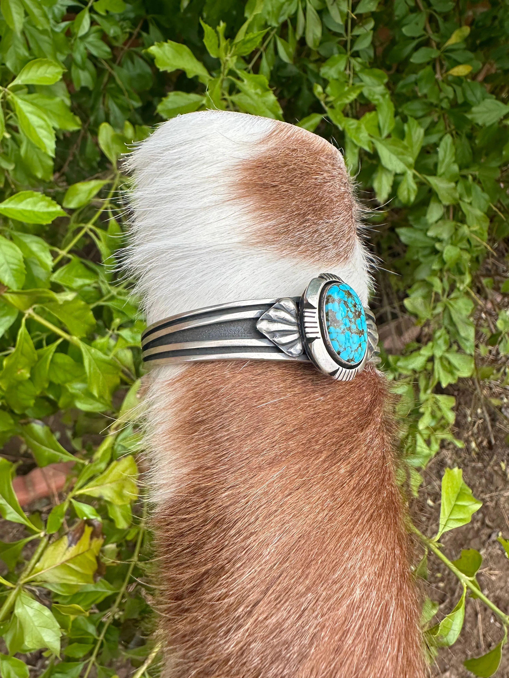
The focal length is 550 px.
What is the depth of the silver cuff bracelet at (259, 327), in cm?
12.9
